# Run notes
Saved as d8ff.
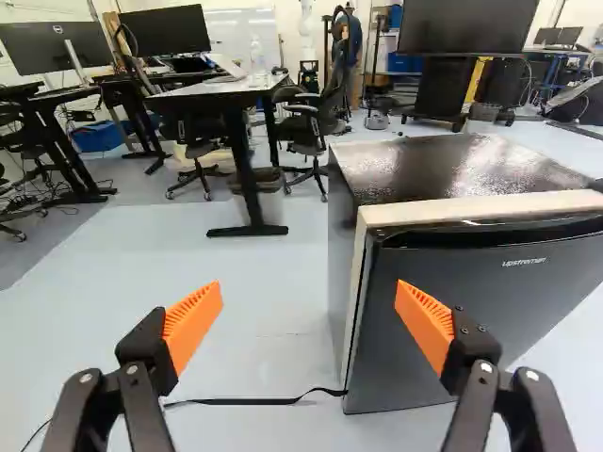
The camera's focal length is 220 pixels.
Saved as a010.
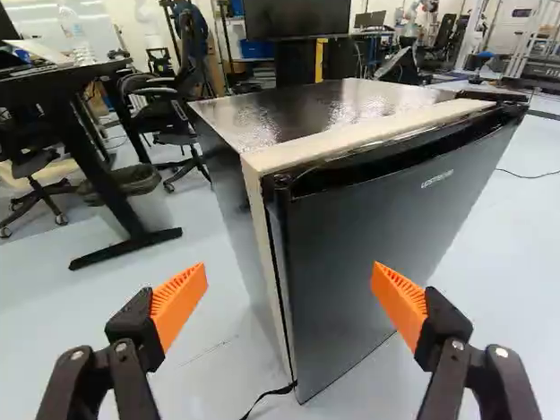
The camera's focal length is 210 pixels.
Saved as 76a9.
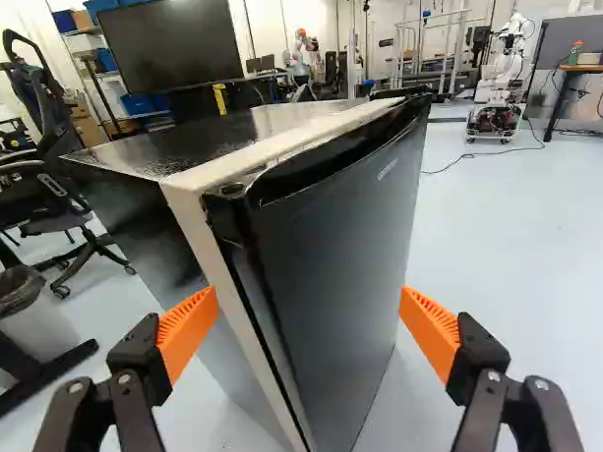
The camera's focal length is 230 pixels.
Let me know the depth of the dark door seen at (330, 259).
~0.24 meters.
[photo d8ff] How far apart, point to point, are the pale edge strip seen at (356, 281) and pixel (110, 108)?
~3.52 meters.
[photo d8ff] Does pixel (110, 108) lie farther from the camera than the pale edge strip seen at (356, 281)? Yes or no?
Yes.
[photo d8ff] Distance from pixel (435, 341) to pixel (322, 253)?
~1.26 meters.
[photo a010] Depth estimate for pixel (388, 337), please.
~0.74 meters.
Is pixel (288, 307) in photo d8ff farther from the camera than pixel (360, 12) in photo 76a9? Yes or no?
No.
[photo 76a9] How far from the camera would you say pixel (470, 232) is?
~1.34 meters.
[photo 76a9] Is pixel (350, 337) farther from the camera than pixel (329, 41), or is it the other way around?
Pixel (329, 41).
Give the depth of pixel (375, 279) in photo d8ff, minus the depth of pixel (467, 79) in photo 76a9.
-4.99 meters.
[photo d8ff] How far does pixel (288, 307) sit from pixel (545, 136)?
~4.48 meters.
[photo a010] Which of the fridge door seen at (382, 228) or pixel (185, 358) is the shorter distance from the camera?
The fridge door seen at (382, 228).
